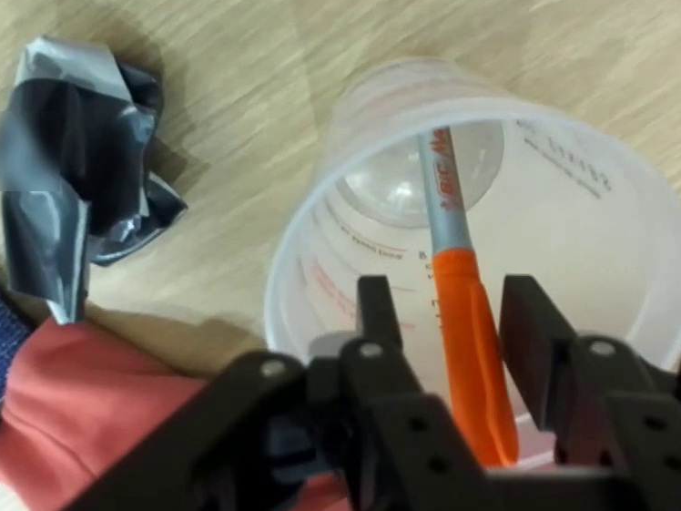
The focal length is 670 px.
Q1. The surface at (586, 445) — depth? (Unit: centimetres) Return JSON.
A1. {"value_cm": 11.2}

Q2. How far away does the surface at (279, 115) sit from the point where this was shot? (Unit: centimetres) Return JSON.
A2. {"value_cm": 23.4}

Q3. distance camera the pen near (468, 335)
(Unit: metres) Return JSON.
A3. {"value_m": 0.174}

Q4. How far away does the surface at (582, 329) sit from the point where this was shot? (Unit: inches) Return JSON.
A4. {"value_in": 7.1}

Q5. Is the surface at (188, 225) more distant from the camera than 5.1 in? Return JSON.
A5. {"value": true}

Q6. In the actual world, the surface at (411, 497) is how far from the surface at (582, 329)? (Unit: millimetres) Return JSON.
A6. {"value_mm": 113}

